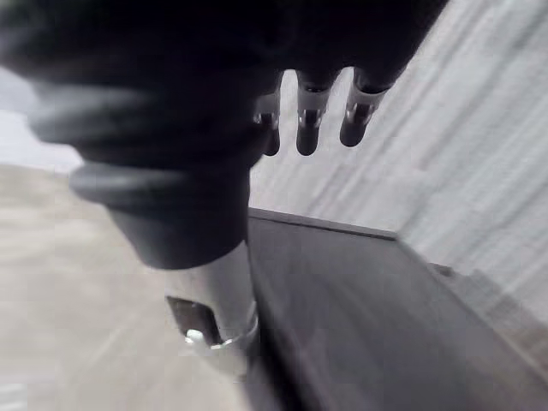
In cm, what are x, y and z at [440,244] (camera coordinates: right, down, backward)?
(42.0, 7.5, -62.8)

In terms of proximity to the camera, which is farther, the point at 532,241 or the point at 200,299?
the point at 532,241

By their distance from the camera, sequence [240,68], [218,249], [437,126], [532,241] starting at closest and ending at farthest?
[240,68], [218,249], [532,241], [437,126]

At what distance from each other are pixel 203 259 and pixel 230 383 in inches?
4.39

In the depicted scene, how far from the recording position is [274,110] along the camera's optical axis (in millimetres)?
123

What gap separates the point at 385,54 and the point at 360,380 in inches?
7.90

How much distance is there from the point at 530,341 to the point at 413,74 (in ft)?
2.29

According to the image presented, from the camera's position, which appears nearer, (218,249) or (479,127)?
(218,249)

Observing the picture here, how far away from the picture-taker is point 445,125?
2.161 feet

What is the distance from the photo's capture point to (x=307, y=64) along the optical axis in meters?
0.06

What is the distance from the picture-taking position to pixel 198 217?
0.06 metres

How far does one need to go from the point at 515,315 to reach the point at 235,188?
70.5 centimetres

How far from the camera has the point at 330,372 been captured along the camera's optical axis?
0.577ft

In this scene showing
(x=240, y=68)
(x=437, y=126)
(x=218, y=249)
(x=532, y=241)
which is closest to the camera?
(x=240, y=68)

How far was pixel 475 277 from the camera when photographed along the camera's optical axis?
56.6cm

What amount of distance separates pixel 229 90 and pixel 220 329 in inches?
2.78

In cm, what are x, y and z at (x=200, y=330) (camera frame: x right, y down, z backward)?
(-2.1, 3.7, -8.2)

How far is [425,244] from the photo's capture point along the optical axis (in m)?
0.66

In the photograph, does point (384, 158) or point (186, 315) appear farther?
point (384, 158)

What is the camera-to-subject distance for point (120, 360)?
0.435 ft

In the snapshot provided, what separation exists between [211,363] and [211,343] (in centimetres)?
1.5

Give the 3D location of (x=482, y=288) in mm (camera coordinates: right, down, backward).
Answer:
(464, 164, -554)

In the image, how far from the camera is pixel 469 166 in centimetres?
60.5
